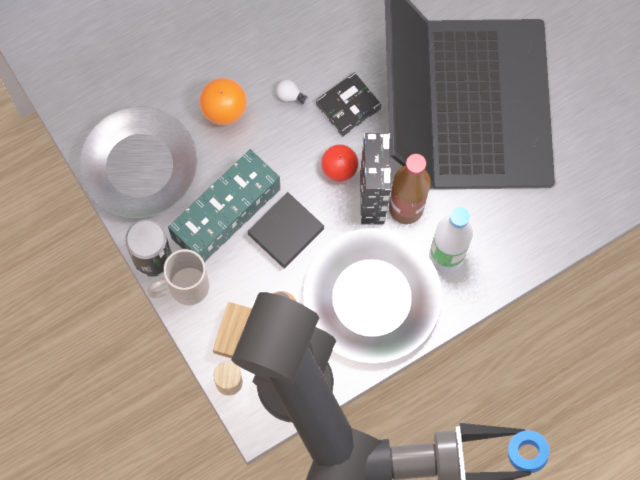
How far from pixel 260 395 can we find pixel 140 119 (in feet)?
1.725

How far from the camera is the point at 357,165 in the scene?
2506 mm

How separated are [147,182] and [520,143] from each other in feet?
2.102

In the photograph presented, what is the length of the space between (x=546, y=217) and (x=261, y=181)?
489 millimetres

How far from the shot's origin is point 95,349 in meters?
3.142

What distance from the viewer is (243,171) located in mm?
2464

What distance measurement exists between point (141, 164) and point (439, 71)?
21.24 inches

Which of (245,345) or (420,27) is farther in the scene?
(420,27)

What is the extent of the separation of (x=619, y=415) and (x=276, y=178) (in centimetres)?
106.6

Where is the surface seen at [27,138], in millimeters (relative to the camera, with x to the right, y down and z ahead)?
(-643, -223, 3270)

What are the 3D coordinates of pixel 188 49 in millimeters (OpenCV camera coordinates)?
(-230, -333, 2601)

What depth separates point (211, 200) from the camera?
96.46 inches

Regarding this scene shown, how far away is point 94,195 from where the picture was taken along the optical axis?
8.209 feet

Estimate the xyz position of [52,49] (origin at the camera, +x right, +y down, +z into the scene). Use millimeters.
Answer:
(-467, -333, 2598)

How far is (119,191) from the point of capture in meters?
2.523

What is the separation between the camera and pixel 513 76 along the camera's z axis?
258.0cm

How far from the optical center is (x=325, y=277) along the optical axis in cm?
247.9

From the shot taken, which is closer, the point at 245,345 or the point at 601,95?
the point at 245,345

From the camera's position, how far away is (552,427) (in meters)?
3.107

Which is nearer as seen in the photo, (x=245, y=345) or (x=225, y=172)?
(x=245, y=345)

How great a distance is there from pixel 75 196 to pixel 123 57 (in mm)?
703
